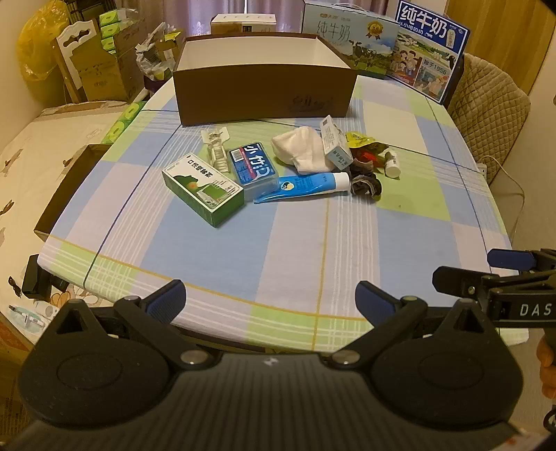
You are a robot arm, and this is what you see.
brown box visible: Yep.
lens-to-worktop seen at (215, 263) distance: 300 millimetres.
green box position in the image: (202, 189)
